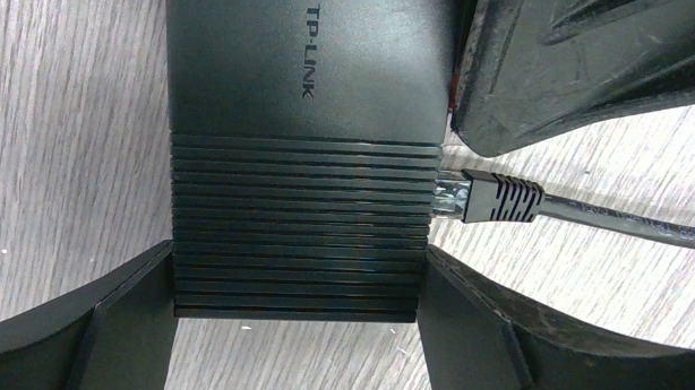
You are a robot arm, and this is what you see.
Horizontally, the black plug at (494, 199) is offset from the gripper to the right.
